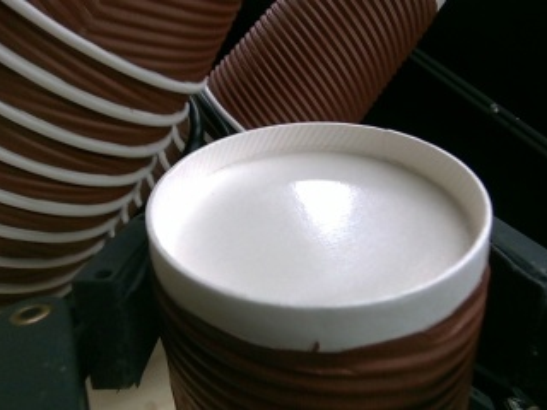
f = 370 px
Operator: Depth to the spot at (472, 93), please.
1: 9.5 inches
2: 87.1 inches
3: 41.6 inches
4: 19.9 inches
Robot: 3
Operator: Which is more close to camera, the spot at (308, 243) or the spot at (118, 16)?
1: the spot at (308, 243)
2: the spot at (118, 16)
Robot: 1
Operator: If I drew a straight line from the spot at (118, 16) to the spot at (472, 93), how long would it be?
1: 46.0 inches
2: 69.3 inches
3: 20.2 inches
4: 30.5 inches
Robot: 1
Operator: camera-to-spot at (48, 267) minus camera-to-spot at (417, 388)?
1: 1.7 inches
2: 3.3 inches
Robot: 2
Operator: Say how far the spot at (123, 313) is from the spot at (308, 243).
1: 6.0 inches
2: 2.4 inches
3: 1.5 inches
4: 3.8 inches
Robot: 3
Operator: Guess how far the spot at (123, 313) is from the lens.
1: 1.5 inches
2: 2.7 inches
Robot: 2
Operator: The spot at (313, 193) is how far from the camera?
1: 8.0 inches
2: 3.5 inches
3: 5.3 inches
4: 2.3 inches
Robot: 2
